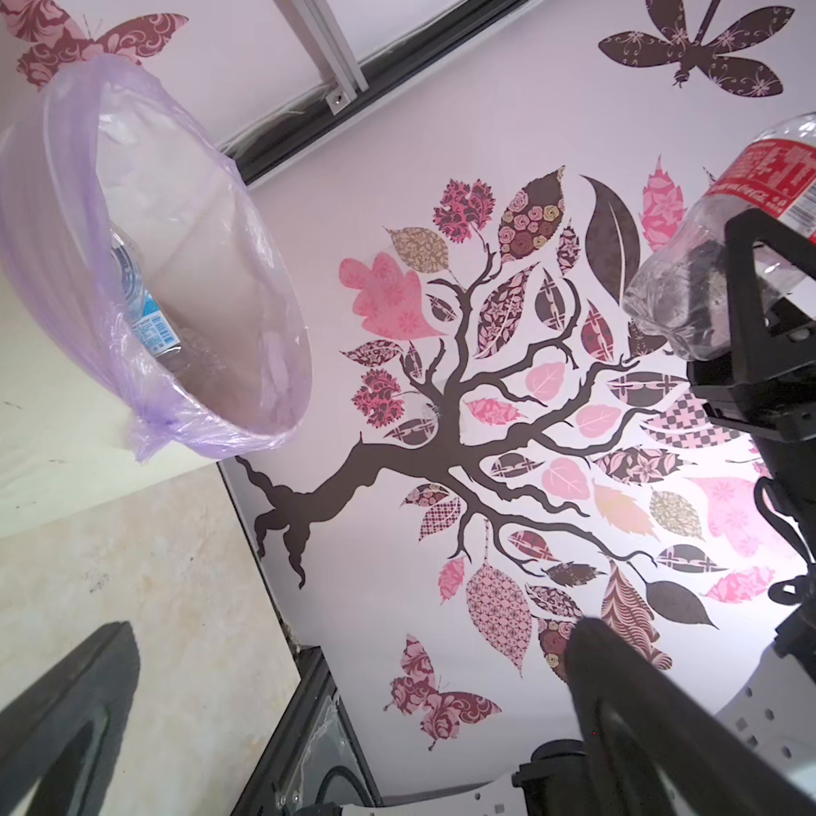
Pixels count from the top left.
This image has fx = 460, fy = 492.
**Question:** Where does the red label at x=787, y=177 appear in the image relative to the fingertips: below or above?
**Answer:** above

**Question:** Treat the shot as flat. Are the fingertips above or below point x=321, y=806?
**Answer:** above

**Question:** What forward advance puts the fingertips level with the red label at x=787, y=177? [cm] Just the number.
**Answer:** 18.0

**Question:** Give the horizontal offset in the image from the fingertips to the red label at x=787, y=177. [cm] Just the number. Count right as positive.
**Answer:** 22.0

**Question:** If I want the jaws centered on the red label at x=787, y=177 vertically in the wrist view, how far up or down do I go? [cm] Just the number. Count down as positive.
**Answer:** -7.4

